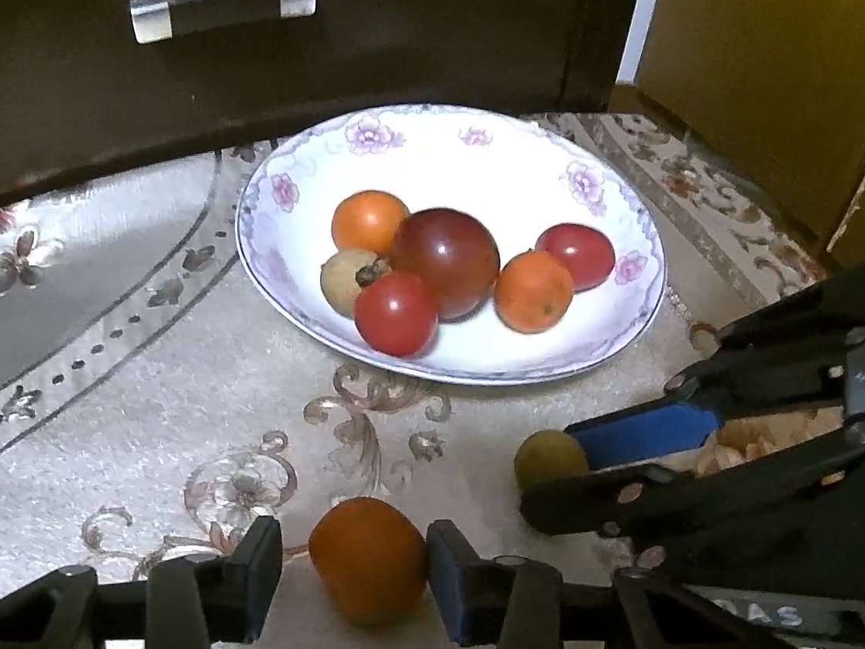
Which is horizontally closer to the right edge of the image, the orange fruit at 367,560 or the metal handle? the orange fruit
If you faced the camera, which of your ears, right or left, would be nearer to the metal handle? right
